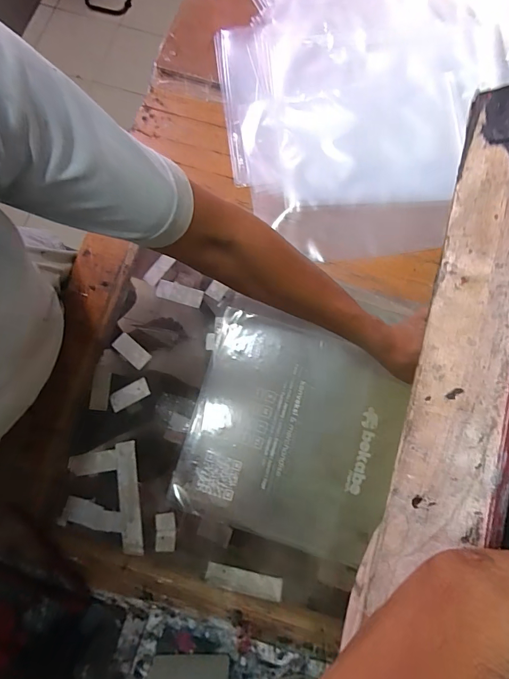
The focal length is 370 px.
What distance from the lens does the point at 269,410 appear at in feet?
1.786

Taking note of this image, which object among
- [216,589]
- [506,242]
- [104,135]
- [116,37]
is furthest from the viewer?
[116,37]

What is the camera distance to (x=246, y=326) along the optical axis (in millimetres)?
549

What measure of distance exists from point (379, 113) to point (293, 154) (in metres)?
0.160

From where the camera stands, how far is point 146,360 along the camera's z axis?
559 mm

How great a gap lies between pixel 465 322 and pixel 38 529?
61.1 cm

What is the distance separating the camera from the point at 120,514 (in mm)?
547

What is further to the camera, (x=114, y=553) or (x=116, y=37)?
(x=116, y=37)

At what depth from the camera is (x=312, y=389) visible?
54.8 centimetres

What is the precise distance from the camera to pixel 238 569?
1.741ft

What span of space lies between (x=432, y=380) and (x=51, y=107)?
0.817ft

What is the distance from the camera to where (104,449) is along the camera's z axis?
545 mm

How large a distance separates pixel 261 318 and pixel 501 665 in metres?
0.481

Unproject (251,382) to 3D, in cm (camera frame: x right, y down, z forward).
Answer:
(-0.2, 5.7, 54.9)

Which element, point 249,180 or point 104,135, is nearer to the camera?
point 104,135

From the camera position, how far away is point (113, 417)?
1.791 feet

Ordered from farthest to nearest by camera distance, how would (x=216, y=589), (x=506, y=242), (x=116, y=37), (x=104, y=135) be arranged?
1. (x=116, y=37)
2. (x=216, y=589)
3. (x=104, y=135)
4. (x=506, y=242)

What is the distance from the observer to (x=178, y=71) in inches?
22.38

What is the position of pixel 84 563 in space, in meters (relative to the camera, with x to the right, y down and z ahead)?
(-0.220, 0.287, 0.544)

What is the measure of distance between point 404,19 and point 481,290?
669 mm

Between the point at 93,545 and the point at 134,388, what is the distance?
0.206 metres

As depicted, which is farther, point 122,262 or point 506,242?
point 122,262

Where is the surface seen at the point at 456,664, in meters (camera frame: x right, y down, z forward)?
(0.045, 0.070, 0.088)
